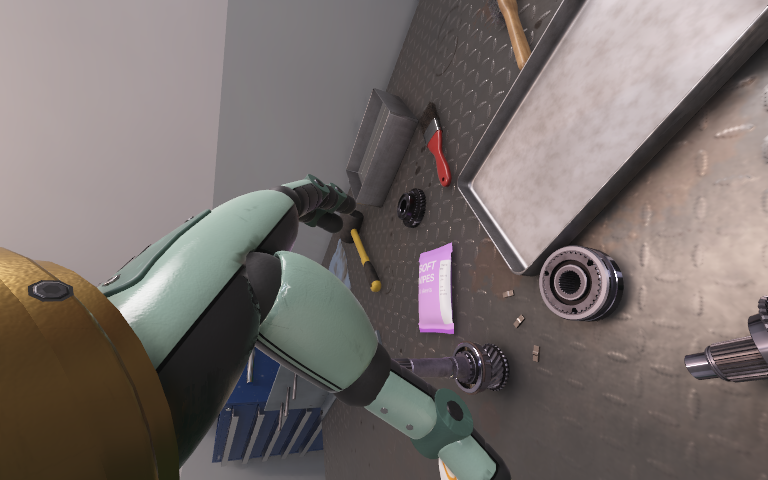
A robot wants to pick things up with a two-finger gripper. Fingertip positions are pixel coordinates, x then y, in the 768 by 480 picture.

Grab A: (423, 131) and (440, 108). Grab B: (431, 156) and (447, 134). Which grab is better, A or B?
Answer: B

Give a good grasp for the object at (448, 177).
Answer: [[427, 152], [446, 130]]

